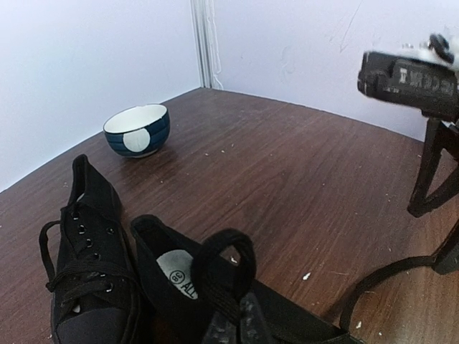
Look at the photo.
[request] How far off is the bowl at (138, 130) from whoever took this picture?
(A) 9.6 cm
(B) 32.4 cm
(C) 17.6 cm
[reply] B
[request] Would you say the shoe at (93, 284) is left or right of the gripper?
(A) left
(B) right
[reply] A
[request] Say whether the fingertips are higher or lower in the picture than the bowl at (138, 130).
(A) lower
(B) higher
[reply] A
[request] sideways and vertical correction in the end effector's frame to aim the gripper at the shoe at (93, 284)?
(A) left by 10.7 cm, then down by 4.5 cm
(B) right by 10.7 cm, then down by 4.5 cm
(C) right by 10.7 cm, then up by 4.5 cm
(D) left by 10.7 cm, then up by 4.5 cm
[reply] A
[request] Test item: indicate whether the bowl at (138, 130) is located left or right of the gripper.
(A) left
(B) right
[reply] A
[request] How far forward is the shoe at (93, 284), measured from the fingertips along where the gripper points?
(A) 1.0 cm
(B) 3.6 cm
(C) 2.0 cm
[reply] B
